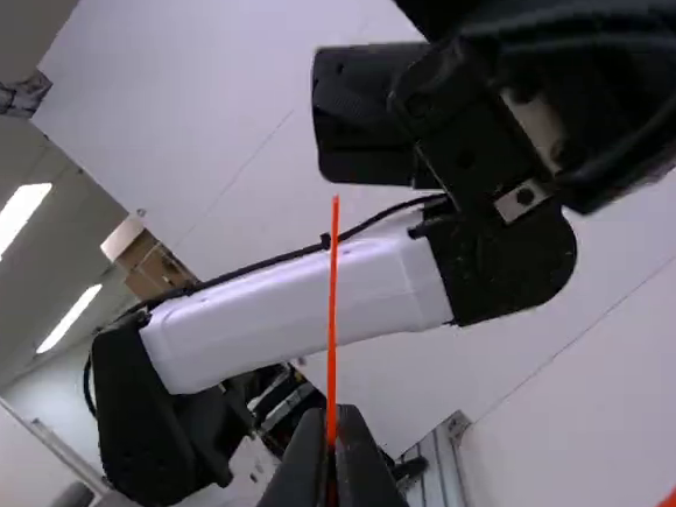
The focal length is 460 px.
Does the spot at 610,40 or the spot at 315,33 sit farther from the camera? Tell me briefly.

Looks like the spot at 315,33.

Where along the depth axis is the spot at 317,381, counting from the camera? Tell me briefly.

Looks like 0.809 m.

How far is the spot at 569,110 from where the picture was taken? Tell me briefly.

Looks like 0.122 m.

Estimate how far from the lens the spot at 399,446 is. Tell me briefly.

I'd say 0.814 m.

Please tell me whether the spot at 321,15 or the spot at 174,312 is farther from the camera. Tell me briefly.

My answer is the spot at 321,15.

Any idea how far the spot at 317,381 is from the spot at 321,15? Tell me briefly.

Just about 0.596 m.

